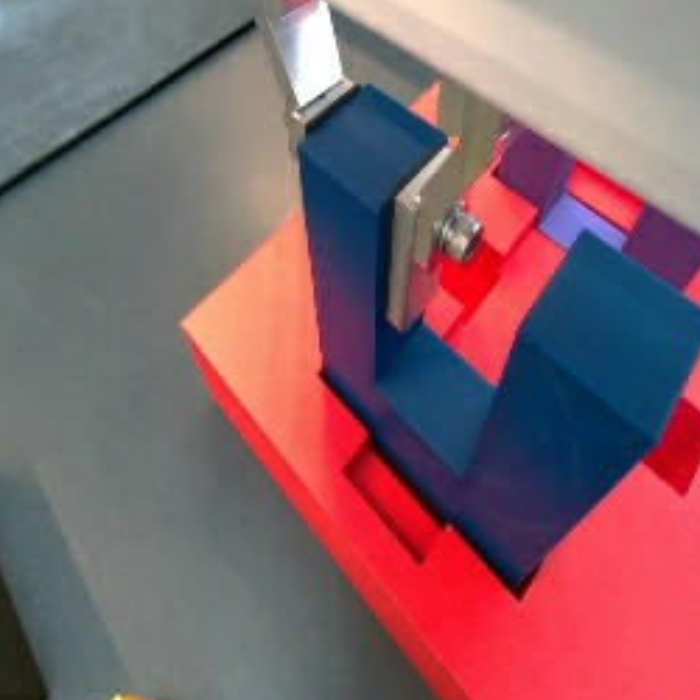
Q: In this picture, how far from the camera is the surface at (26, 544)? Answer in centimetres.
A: 21.6 cm.
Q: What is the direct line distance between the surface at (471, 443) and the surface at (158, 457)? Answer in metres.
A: 0.168 m.
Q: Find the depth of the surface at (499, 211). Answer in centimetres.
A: 23.4 cm.
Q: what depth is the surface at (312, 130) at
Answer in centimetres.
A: 12.9 cm.
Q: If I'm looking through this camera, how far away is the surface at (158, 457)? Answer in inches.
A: 9.3 in.
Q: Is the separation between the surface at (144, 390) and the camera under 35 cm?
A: Yes.
